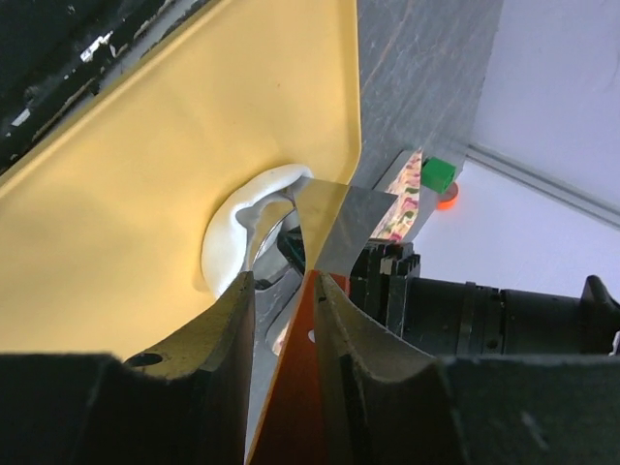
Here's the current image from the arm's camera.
Check whether the distance from the camera to the point at column 349, row 39 exceeds 7 inches.
yes
Which is nearer to us in this shot, the point at column 59, row 108 or the point at column 150, row 174?
The point at column 59, row 108 is nearer.
Now determine: the point at column 439, row 335 or the point at column 160, row 180, which is farther from the camera?
The point at column 439, row 335.
how far the point at column 349, row 39 from the point at column 427, row 312
I need it in inches.
Around 7.2 inches, point to point.
How far is the point at column 59, row 108 from the point at column 318, row 24 (inches)?
roughly 6.3 inches
The point at column 318, row 24: more than 6 inches from the lens or not?
yes
How far is the point at column 150, row 174 away from the point at column 439, row 335 (inches)?
Close to 7.5 inches.
Guess how far the point at column 427, row 312 is from the lens. I need it in inches.
About 10.3 inches.
